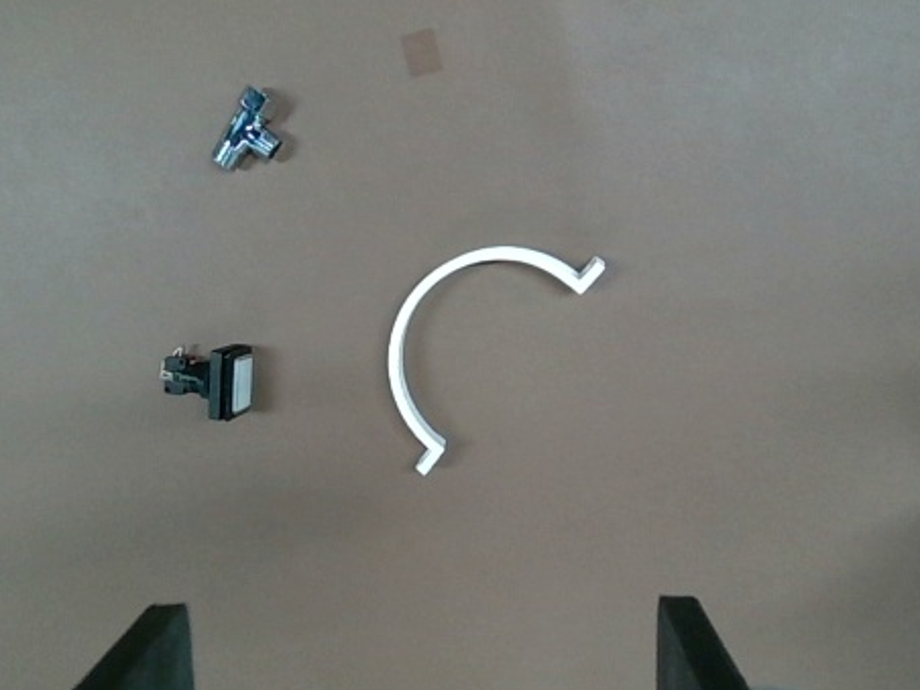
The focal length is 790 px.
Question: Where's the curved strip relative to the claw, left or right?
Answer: Right

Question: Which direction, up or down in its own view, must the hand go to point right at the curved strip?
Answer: Up

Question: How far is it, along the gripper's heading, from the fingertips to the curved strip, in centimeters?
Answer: Roughly 39.6 cm

